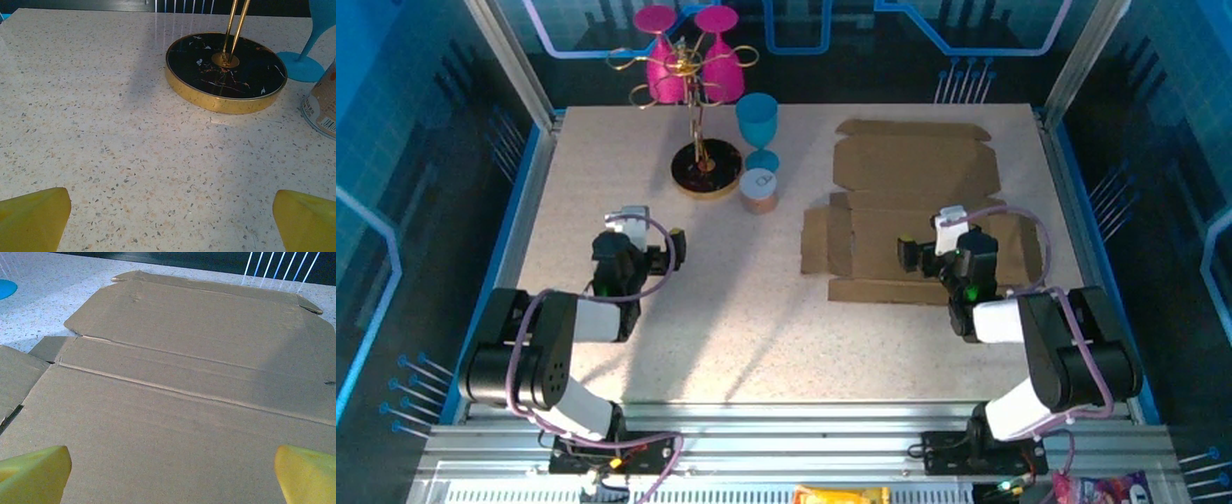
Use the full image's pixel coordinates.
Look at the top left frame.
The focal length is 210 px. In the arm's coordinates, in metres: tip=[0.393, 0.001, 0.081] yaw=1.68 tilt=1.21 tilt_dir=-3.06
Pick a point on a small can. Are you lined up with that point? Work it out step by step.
Small can: at (320, 105)
Where the gripper would land, going straight down: (164, 239)
Gap right in the picture ≈ 0.157 m
Gap up in the picture ≈ 0.121 m
Picture right, in the arm's axes = (cos(yaw), sin(yaw)) = (cos(1.68), sin(1.68)) = (-0.109, 0.994)
Picture up, in the arm's axes = (-sin(yaw), cos(yaw)) = (-0.994, -0.109)
Move = gap right × picture right + gap up × picture up = 0.157 × (-0.109, 0.994) + 0.121 × (-0.994, -0.109) = (-0.137, 0.143) m
Target = tip + move = (0.393, 0.001) + (-0.137, 0.143) = (0.256, 0.144) m
Length of the move = √((-0.137)² + 0.143²) = 0.198 m
Lined up (within 0.02 m)? 0.198 ≥ 0.02, so no
